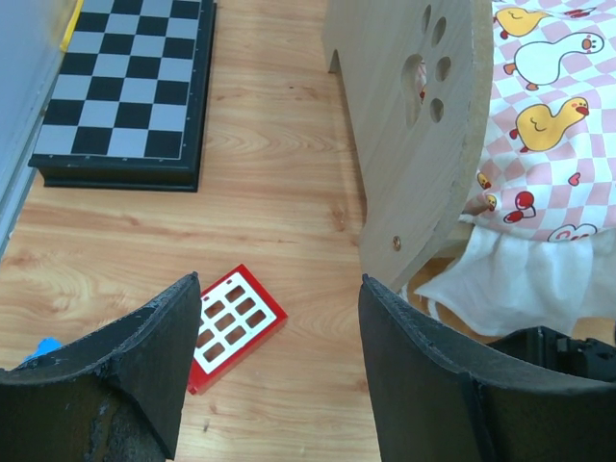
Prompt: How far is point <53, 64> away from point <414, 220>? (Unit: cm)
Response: 50.1 cm.

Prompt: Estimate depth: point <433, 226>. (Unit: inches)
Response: 10.5 in.

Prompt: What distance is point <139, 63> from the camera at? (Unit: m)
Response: 0.460 m.

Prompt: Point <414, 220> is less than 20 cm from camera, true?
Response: No.

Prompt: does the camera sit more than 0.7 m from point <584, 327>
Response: No.

